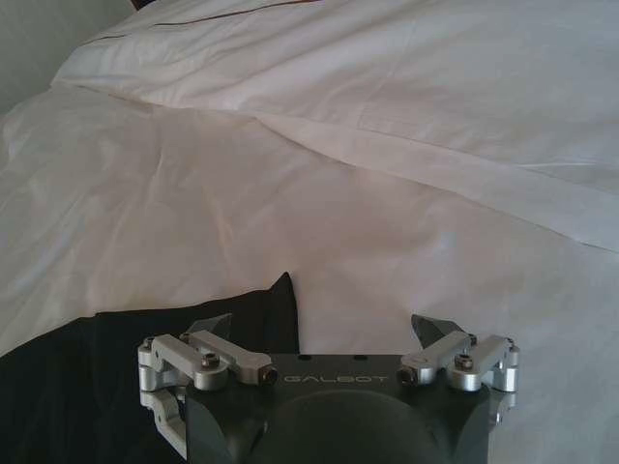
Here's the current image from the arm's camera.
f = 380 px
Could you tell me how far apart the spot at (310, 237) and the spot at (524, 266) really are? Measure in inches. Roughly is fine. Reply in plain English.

The distance from the spot at (310, 237) to the spot at (524, 266) is 6 inches.

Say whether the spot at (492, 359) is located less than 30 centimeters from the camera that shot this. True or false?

True

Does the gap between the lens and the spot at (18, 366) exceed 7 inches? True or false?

True

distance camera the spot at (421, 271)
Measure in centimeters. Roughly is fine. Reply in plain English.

Seen from the camera, the spot at (421, 271) lies at a depth of 23 centimeters.

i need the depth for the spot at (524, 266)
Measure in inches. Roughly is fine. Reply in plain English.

The spot at (524, 266) appears at a camera distance of 8 inches.

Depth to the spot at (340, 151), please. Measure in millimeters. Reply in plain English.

The distance between the lens and the spot at (340, 151) is 341 millimeters.

